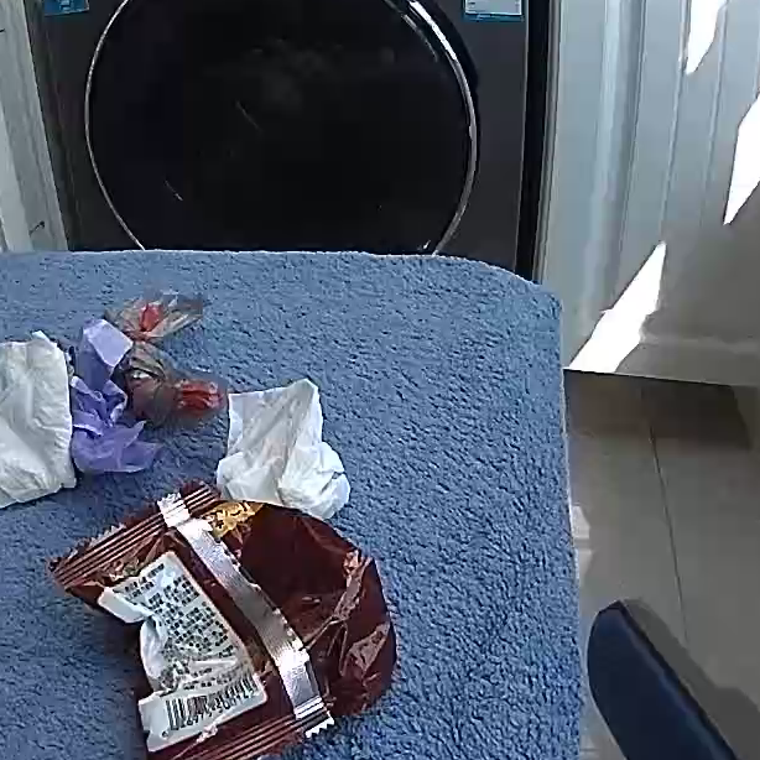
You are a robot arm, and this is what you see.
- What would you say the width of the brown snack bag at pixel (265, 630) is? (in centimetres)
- I'd estimate 8.3 centimetres.
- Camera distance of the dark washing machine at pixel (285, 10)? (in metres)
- Roughly 0.765 metres.
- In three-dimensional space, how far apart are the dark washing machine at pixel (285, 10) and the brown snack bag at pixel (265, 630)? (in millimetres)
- Roughly 722 millimetres in a straight line.
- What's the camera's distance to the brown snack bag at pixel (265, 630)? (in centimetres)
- Approximately 23.8 centimetres.
